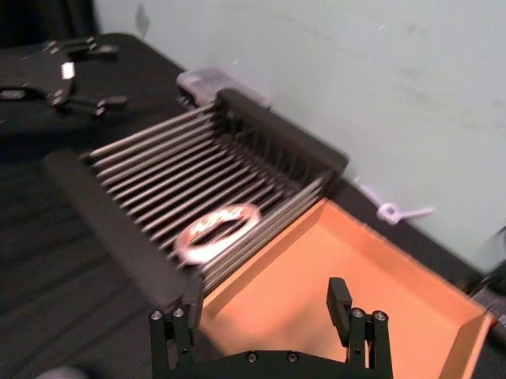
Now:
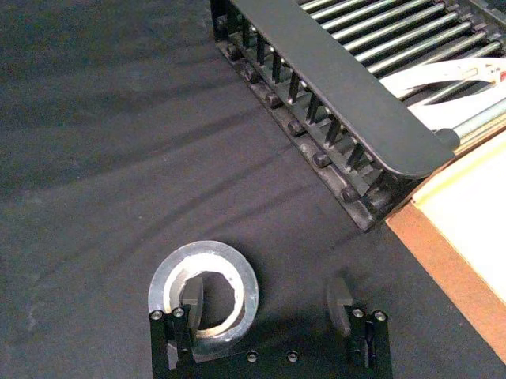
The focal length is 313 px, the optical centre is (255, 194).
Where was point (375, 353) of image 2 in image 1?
on the gripper
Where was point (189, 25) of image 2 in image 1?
[56, 194]
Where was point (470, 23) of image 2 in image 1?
[256, 172]
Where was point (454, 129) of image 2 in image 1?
[203, 267]
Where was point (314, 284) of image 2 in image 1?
out of view
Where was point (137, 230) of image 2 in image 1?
out of view
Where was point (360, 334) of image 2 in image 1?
on the gripper
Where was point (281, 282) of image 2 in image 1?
out of view
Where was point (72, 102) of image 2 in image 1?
out of view
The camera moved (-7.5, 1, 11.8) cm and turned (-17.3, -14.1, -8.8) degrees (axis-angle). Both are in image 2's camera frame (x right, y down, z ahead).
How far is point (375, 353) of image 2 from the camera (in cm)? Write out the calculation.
In image 1: it moves with the camera, so can't triangulate
Depth: about 14.2 cm
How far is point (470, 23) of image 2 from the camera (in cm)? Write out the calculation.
In image 1: (256, 172)
Lens distortion: small
With the camera's turn undone = (256, 172) rotated by (17.3, 14.1, 8.8) degrees = (350, 76)
Disparity in x = 350 - 470 = -120 px
Pixels from centre = 350 - 255 = 95 px
Depth = (focal length * move right - pixels from centre * move ahead) / disparity = (313 * (-7.5) - 95 * 11.8) / (-120) = (-2347.5 - 1121) / (-120) = -3468.5 / (-120) = 28.9 cm
